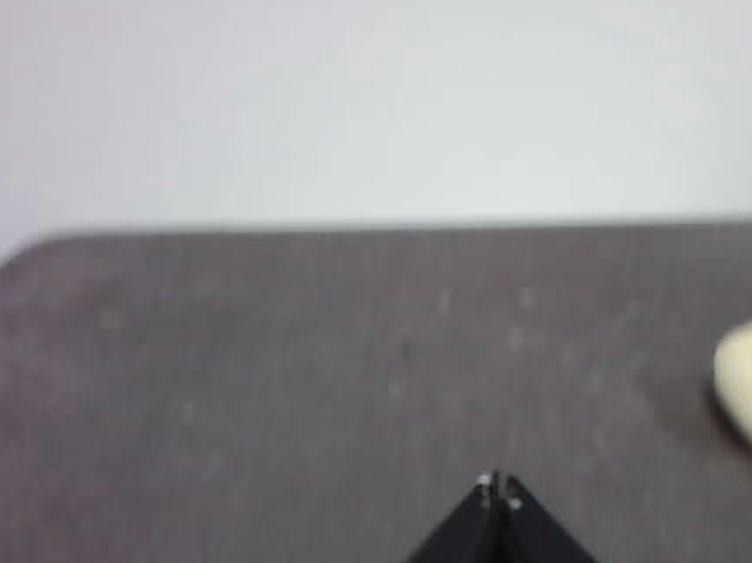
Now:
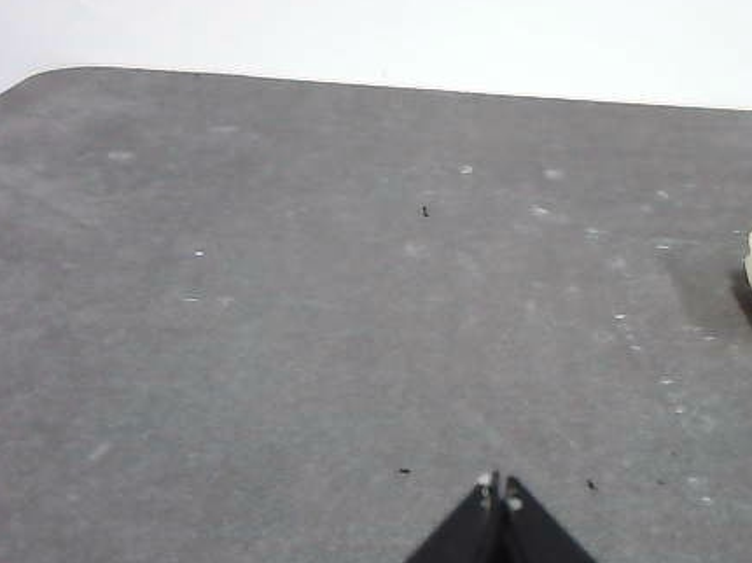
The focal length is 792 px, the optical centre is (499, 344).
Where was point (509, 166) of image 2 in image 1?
[485, 297]
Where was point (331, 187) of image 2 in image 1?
[316, 333]
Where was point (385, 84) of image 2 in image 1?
[364, 226]
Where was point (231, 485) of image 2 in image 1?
out of view
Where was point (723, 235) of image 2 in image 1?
[692, 348]
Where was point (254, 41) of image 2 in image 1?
[238, 197]
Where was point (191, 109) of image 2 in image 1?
[181, 267]
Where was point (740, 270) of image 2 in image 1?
[709, 383]
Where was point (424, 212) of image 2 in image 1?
[405, 351]
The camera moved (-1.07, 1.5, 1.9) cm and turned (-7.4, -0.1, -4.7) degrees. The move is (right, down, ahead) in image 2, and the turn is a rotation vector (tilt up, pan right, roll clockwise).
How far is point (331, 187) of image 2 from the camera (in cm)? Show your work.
Same point in image 1: (316, 333)
Lens distortion: small
With the camera's turn undone = (316, 333) rotated by (7.4, 0.1, 4.7) degrees = (321, 215)
Disparity in y = 215 − 187 = 28 px
Pixels from centre = 215 − 344 = -129 px
Depth = (focal length × move down − pixels from centre × move ahead) ÷ disparity = (792 × 1.5 − (-129) × 1.9) ÷ 28 = (1188 − (-245.1)) ÷ 28 = 1433.1 ÷ 28 = 51.2 cm
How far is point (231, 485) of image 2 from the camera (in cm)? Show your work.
Same point in image 1: out of view, so can't triangulate
Depth by eye ≈ 29.0 cm
